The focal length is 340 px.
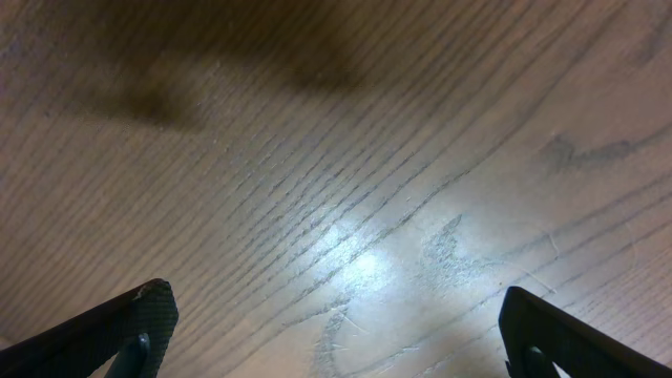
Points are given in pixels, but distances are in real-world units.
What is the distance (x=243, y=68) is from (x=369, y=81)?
5.1 centimetres

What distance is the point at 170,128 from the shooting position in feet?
0.46

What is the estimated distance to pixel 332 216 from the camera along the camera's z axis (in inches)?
6.32

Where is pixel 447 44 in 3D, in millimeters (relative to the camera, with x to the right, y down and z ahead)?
(46, -57, 136)

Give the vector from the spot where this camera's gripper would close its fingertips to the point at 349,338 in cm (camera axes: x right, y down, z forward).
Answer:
(0.9, 4.9, 9.3)

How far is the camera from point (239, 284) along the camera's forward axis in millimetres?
171

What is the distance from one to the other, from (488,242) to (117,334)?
0.522 ft

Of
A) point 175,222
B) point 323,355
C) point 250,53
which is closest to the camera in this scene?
point 250,53

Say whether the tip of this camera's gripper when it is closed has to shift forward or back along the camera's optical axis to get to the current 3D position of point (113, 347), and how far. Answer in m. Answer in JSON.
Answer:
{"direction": "back", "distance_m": 0.023}

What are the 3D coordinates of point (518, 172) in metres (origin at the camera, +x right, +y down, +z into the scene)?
(0.087, -0.007, 0.158)

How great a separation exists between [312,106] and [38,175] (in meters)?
0.12

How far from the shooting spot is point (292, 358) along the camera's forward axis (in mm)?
190

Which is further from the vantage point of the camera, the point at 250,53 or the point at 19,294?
the point at 19,294

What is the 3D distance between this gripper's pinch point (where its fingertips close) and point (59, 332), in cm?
6.1

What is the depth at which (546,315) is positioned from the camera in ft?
0.25

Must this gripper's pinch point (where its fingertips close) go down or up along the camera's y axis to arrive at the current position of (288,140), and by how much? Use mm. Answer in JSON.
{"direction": "up", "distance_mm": 55}

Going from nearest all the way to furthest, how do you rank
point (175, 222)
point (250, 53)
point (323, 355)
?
point (250, 53) → point (175, 222) → point (323, 355)

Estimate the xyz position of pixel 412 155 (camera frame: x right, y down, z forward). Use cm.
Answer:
(3.5, -1.4, 15.2)

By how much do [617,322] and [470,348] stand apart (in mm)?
87

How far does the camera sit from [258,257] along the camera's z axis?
0.545ft

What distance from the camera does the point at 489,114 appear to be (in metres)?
0.15

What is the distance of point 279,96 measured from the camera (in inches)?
5.49

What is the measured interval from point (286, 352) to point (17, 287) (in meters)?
0.14

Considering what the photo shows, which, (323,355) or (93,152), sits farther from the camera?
(323,355)

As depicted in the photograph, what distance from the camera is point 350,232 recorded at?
0.538 ft

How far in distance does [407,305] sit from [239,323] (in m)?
0.09

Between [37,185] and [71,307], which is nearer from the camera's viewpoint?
[37,185]
